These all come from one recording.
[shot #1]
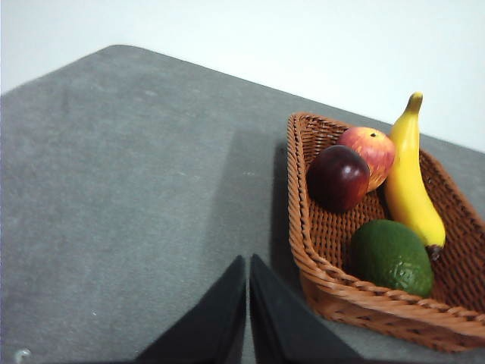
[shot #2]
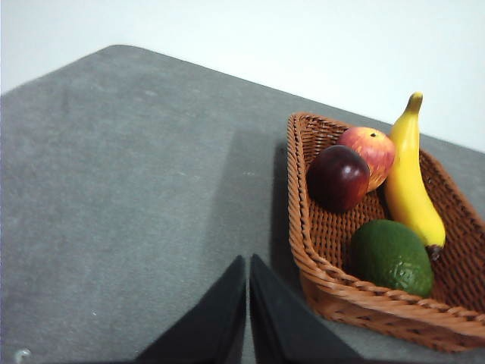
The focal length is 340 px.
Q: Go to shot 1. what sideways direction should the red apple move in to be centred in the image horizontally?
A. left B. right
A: A. left
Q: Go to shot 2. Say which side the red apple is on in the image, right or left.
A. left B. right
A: B. right
